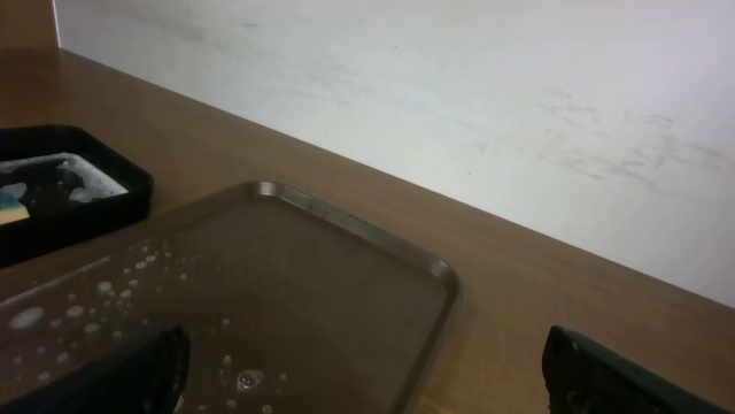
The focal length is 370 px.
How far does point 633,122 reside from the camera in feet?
1.660

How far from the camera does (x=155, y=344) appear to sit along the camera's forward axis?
0.081m

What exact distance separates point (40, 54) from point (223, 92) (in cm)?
43.4

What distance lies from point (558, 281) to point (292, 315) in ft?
1.169

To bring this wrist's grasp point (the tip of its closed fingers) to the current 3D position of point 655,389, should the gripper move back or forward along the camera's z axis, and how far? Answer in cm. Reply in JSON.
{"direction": "back", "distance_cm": 3.3}

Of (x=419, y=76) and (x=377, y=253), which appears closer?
(x=377, y=253)

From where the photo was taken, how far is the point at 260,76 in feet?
2.300

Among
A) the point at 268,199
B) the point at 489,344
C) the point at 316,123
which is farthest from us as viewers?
the point at 316,123

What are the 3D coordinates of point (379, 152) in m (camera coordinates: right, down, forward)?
(0.027, -0.094, 0.662)

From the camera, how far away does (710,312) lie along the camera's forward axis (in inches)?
19.96

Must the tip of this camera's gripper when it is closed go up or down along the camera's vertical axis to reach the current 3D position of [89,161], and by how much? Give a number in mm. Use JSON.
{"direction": "up", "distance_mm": 88}

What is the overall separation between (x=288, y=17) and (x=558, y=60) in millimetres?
438

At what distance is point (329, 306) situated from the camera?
0.347 metres

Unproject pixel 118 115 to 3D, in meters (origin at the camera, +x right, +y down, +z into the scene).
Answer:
(-0.410, -0.150, 0.618)

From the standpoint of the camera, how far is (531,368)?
33.9 centimetres

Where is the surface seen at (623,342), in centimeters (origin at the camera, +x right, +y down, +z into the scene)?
(28.5, 15.0, 40.6)

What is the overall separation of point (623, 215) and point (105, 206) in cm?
66.0

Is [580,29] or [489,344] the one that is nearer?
[489,344]

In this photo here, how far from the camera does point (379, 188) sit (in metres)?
0.607

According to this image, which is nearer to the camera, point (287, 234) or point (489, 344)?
point (489, 344)

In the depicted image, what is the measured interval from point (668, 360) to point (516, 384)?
21.1cm

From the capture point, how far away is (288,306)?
13.18 inches

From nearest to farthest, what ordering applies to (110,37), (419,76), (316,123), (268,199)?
(268,199) → (419,76) → (316,123) → (110,37)

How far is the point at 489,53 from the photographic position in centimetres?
54.3

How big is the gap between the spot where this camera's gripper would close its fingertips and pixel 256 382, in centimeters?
20.7

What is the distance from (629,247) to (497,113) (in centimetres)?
28.5

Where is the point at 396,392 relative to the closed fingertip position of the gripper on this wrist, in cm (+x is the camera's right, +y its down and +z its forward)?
(2.5, 10.8, 18.9)
